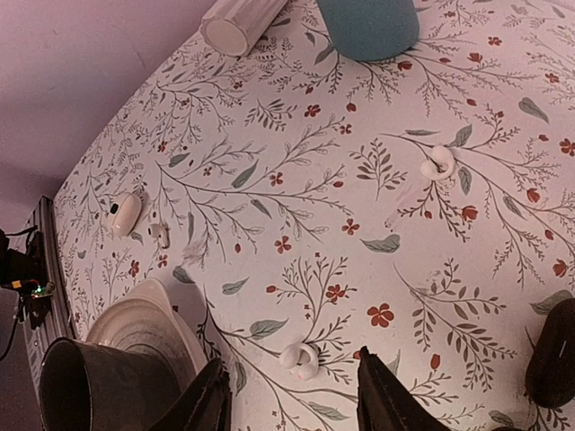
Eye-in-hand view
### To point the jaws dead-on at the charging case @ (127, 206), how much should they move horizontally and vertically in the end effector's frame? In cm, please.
left 18.5 cm / down 4.1 cm

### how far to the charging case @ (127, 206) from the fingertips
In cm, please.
29.7 cm

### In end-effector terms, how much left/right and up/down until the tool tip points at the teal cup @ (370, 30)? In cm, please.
right 7.6 cm / up 13.7 cm

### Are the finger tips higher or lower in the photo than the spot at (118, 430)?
higher

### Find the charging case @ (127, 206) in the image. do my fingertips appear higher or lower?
lower

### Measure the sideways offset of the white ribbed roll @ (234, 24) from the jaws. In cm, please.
left 6.7 cm

